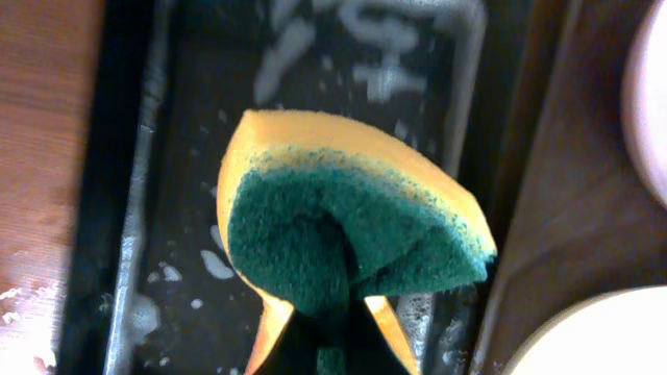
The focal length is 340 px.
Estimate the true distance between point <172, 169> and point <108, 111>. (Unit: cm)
5.1cm
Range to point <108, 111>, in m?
0.196m
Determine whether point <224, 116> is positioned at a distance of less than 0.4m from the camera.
yes
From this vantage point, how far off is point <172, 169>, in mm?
195mm
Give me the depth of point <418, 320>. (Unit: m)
0.193m
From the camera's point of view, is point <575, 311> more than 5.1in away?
yes
